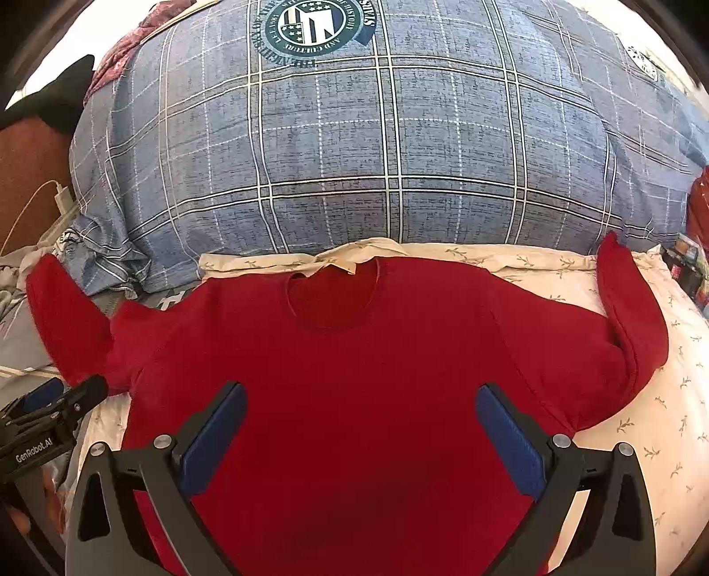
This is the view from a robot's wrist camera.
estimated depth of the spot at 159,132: 25.0 centimetres.
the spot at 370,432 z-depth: 16.4 centimetres.
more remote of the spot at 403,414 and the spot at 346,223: The spot at 346,223.
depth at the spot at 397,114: 24.8 centimetres.
